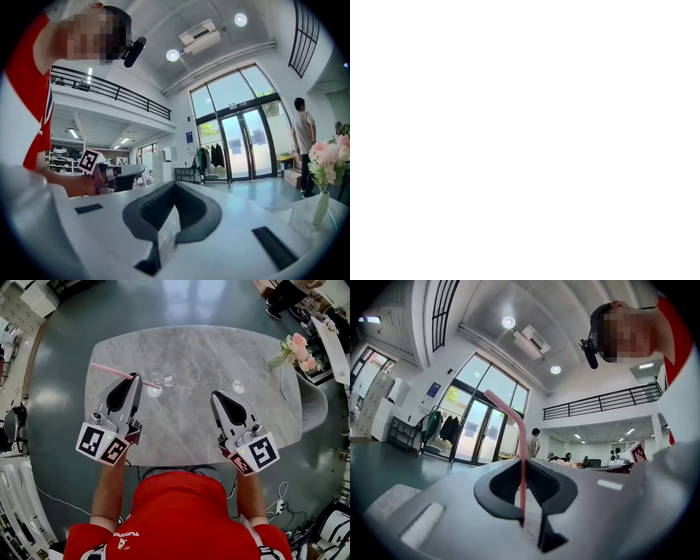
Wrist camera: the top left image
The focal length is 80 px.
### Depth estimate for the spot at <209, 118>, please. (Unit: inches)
Roughly 126.3 inches from the viewpoint.

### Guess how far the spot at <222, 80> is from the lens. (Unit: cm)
Approximately 304.6 centimetres.

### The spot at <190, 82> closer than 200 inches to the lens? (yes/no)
yes

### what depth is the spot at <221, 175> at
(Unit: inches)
108.1 inches from the camera.

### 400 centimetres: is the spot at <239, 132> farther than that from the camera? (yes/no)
no

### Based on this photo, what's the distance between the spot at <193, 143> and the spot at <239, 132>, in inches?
69.7 inches

